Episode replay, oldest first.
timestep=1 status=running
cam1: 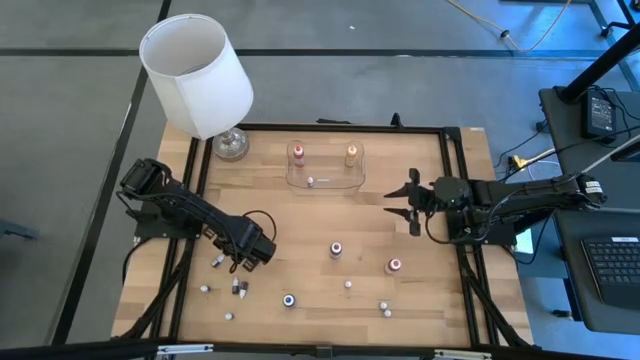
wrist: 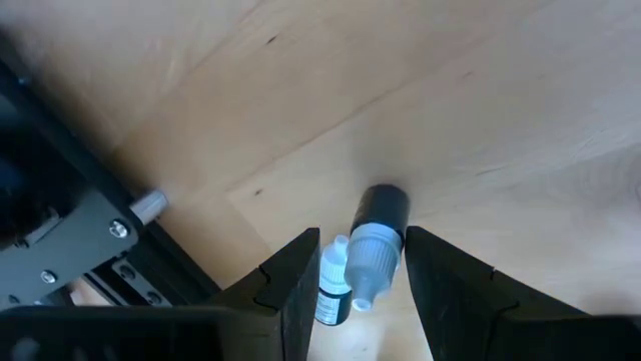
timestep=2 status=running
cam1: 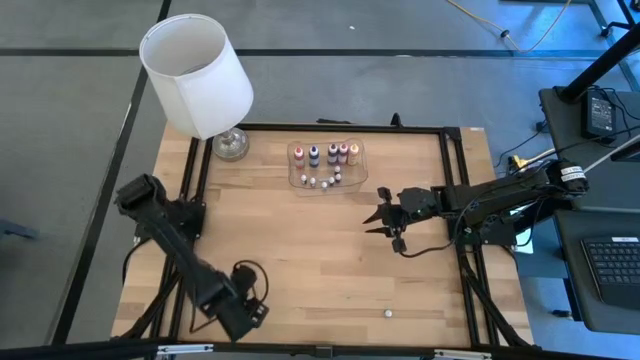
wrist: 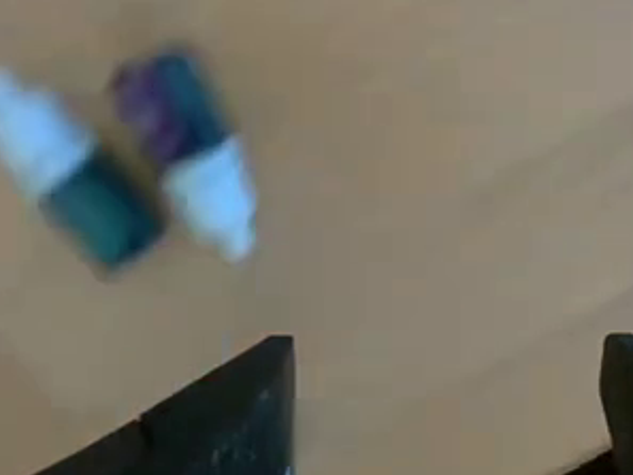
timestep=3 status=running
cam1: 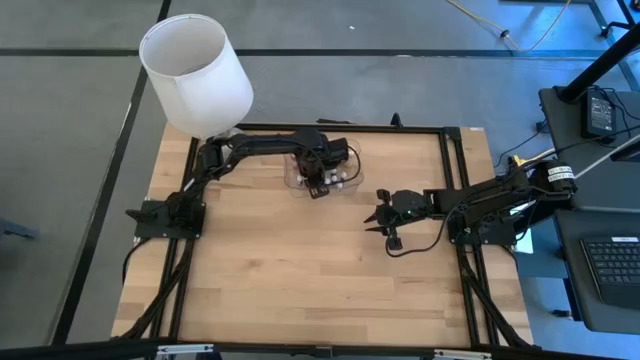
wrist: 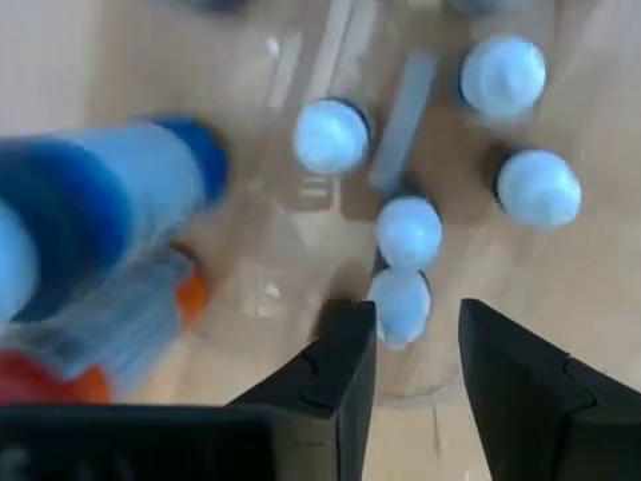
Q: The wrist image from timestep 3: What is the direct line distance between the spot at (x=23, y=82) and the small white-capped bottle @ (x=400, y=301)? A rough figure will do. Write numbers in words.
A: sixteen centimetres
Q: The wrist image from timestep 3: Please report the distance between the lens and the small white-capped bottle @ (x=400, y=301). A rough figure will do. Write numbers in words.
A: thirteen centimetres
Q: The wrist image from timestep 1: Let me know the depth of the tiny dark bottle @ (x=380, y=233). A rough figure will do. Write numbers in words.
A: eleven centimetres
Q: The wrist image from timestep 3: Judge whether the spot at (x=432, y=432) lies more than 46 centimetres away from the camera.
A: no
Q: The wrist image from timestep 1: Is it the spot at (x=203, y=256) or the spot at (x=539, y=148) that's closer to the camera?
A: the spot at (x=539, y=148)
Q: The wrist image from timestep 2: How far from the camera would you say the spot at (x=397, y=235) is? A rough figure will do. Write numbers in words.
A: nineteen centimetres
